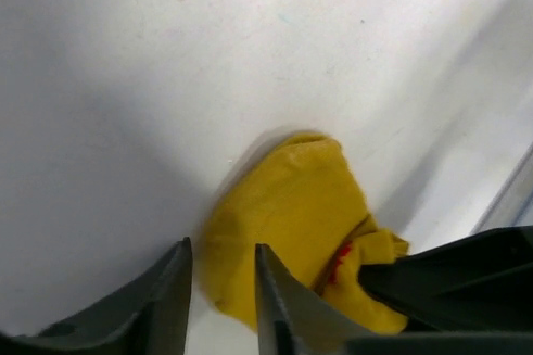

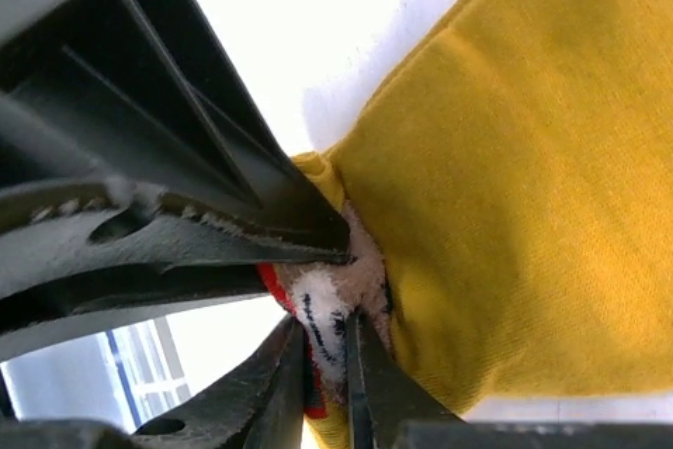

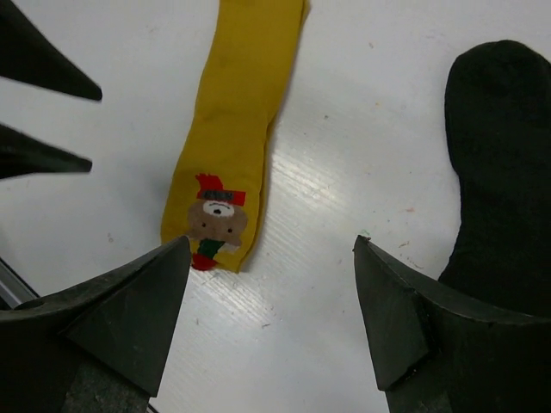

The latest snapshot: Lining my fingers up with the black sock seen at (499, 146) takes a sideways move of 6.6 inches to the right.
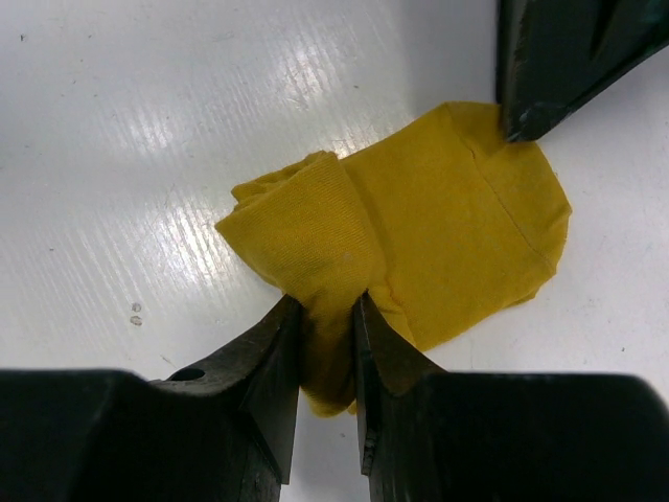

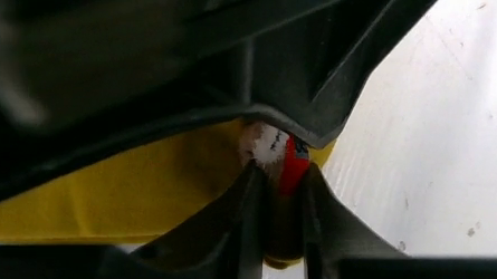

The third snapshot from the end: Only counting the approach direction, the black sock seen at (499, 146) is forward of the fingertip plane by 4.5 inches.
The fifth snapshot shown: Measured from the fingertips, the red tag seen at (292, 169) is 0.8 inches away.
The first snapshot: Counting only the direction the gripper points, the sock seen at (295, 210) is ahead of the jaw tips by 1.0 inches.
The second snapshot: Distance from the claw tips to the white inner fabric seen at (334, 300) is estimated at 0.8 inches.
